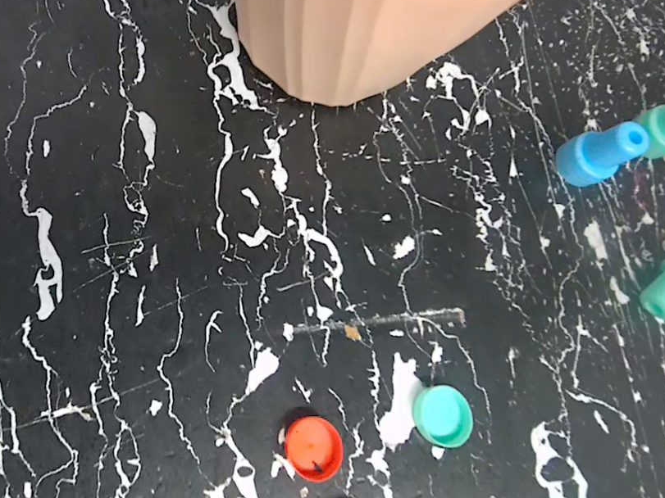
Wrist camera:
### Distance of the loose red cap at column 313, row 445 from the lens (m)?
Somewhere near 0.271m.

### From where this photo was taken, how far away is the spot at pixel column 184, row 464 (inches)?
The spot at pixel column 184, row 464 sits about 9.8in away.

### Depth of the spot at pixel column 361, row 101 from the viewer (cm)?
32.1cm from the camera.

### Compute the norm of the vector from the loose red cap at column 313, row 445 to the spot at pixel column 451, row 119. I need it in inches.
It comes to 7.3in.

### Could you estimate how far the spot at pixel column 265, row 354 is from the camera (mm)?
Its depth is about 273mm.

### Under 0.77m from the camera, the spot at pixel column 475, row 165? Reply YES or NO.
YES.

